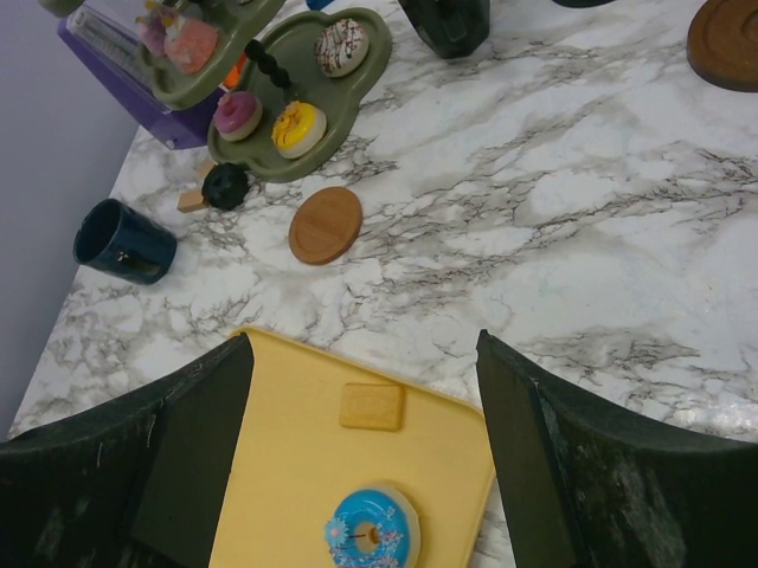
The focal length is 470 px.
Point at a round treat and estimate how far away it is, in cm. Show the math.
Location: (340, 47)
Endpoints: (317, 62), (366, 33)
Span in pixels = sqrt((366 - 317)^2 + (62 - 33)^2) = 57 px
Physical span ≈ 6.7 cm
Depth = focal length * physical span / span in pixels = 470 * 6.7 / 57 = 55.2 cm
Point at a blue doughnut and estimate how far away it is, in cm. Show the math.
Location: (370, 508)
Endpoints: (325, 527), (418, 527)
Span in pixels = 418 - 325 = 93 px
Physical span ≈ 6.7 cm
Depth = focal length * physical span / span in pixels = 470 * 6.7 / 93 = 33.9 cm
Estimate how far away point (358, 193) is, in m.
0.492
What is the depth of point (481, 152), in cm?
43.5
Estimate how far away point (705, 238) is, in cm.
31.8
